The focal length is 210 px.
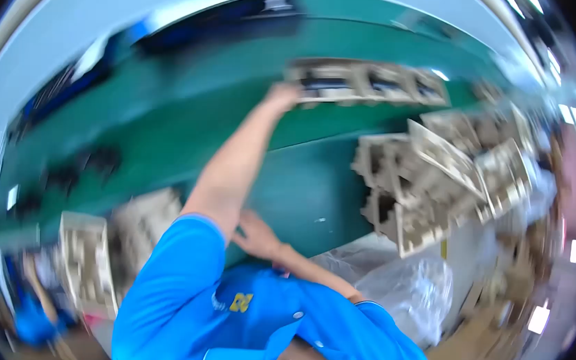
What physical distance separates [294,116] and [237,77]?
28.0 centimetres

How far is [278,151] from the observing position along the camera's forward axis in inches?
26.15

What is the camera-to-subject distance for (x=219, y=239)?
226 millimetres

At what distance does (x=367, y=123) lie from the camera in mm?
770

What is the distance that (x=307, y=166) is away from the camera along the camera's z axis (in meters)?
0.66

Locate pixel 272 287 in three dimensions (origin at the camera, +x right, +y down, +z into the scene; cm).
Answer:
(-1.9, 13.9, 25.0)

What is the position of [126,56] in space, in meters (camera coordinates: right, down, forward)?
(-0.547, -0.433, 0.475)

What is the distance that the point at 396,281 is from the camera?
2.149ft

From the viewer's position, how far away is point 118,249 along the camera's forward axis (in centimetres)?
38.3

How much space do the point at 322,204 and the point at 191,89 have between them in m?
0.59

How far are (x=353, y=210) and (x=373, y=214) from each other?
0.09 metres

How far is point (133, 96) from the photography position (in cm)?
52.1

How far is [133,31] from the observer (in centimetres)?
43.6

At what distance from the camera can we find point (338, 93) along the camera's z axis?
1.850 ft

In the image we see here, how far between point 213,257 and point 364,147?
493mm

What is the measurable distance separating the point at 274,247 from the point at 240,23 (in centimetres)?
76.8

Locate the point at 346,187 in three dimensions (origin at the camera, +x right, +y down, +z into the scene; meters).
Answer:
(0.186, 0.023, 0.659)
